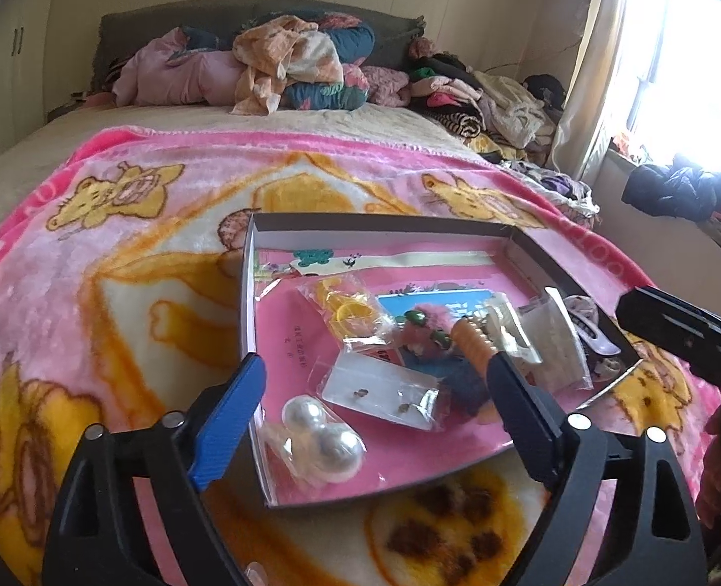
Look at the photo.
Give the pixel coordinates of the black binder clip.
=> I can't spot any black binder clip.
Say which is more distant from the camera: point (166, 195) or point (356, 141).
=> My answer is point (356, 141).
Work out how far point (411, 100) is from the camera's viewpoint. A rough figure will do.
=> About 147 centimeters.
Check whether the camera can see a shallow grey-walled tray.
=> yes
